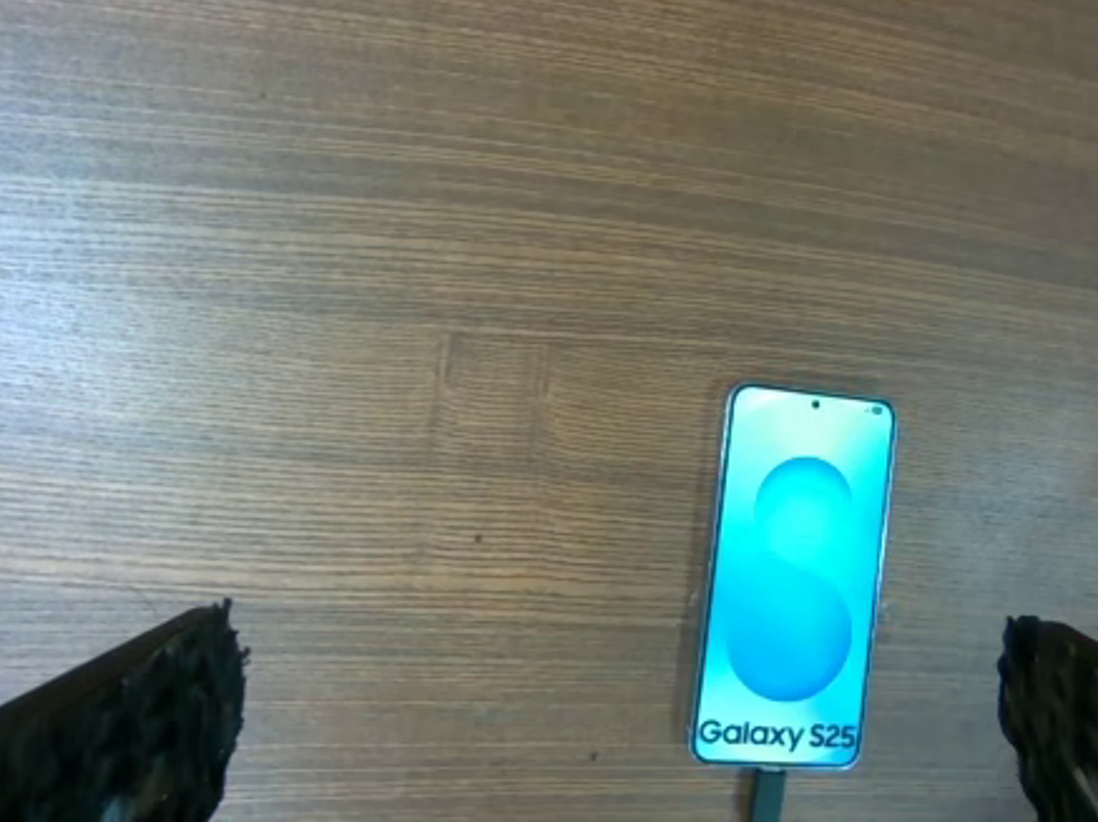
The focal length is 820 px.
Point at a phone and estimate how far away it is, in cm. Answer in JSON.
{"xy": [812, 441], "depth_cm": 31.8}
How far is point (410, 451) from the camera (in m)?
0.295
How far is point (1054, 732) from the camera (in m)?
0.088
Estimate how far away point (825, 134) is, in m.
0.331
